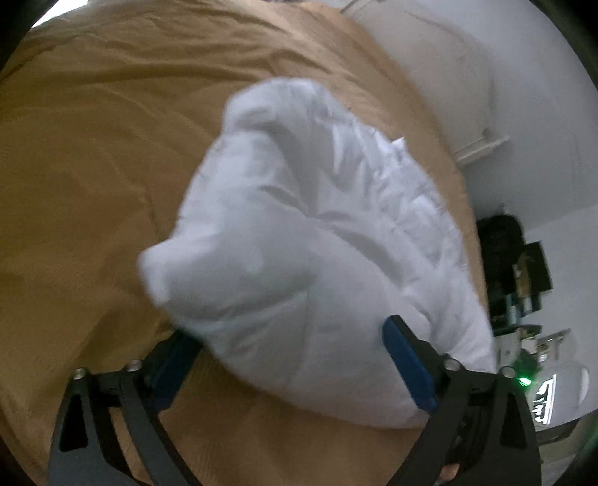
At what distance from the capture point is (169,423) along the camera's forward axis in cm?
8.9

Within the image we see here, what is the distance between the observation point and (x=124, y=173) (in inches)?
4.23

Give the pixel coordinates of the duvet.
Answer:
[299, 232]

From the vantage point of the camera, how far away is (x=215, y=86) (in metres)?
0.170

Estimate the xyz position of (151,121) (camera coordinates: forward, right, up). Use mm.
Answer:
(124, -103, 94)

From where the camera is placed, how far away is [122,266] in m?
0.098

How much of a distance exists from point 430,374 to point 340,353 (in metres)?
0.054

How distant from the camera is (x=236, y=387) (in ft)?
0.408

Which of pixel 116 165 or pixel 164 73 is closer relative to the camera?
pixel 116 165

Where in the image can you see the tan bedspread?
(93, 168)

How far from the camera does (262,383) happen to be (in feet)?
0.357

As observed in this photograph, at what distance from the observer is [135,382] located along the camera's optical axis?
57 millimetres

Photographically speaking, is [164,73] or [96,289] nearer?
[96,289]

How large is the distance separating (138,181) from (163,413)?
137 millimetres

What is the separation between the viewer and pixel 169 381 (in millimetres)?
70

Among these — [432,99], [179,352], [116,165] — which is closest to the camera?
[179,352]

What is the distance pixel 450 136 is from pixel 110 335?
5.858 feet

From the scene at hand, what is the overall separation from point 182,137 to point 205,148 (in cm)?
2.1

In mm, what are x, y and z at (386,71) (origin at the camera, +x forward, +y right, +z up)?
(790, 440, 858)
